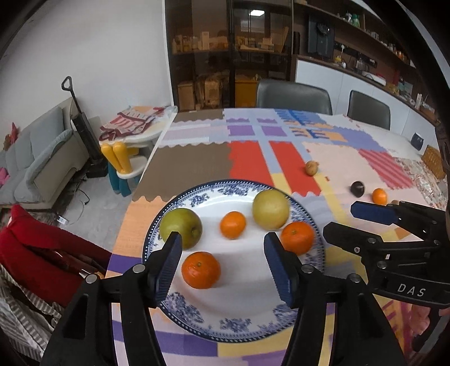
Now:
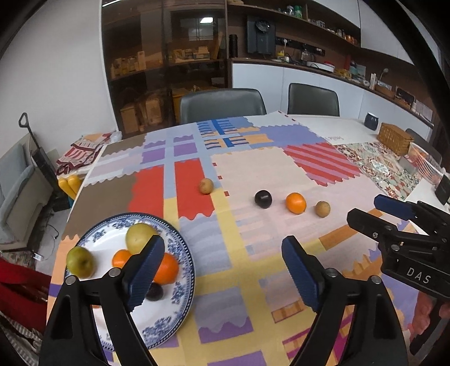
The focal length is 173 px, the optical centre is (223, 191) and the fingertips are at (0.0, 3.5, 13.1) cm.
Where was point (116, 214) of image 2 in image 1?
[222, 179]
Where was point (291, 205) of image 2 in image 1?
[376, 198]
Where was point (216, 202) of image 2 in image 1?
[321, 185]
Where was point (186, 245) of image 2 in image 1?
[311, 218]
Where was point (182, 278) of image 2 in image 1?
[312, 249]
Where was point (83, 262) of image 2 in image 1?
[192, 229]
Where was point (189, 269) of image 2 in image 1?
[318, 241]
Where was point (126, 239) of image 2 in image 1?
[255, 206]
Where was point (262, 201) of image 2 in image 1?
[357, 191]
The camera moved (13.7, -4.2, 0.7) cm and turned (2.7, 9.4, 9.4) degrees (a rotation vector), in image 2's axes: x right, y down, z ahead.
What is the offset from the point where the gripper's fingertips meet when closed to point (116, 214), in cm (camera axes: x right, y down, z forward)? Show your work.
In image 1: (222, 179)
Lens distortion: too large to triangulate
Estimated depth ~ 25.5 cm
Right of the camera ~ -18.2 cm
Down from the camera ~ 4.0 cm
From the fingertips = (right, down, depth) - fingertips = (-18.2, 4.0, 25.5) - (0.0, 3.5, 13.1) = (-18.2, 0.5, 12.4) cm
Is that point where the fingertips would close? no
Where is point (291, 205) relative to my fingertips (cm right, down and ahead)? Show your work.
In image 1: (376, 198)
Lens distortion: too large to triangulate
Estimated depth ~ 25.9 cm
Right of the camera ~ 10.8 cm
Down from the camera ~ 2.2 cm
From the fingertips = (right, down, depth) - fingertips = (10.8, 2.2, 25.9) - (0.0, 3.5, 13.1) = (10.8, -1.3, 12.8) cm
Is that point where the fingertips would close? no
